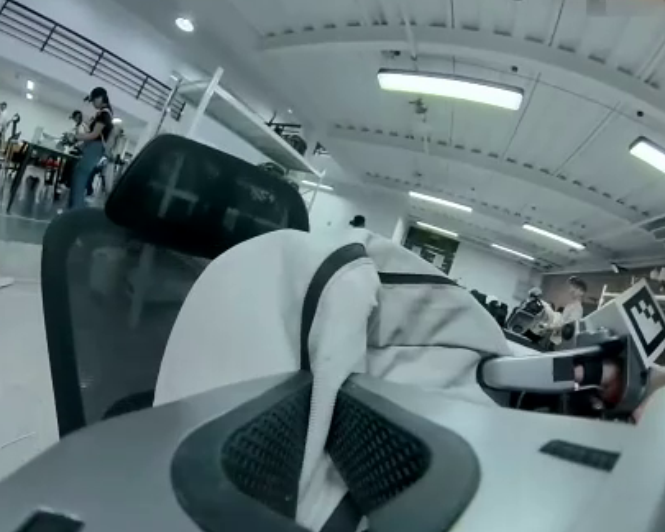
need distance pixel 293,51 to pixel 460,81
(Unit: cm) 160.2
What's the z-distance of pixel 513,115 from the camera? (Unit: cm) 200.4
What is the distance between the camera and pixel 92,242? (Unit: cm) 27.8
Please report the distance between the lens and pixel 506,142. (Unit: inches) 97.6
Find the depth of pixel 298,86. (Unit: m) 2.805
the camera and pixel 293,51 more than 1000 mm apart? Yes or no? yes
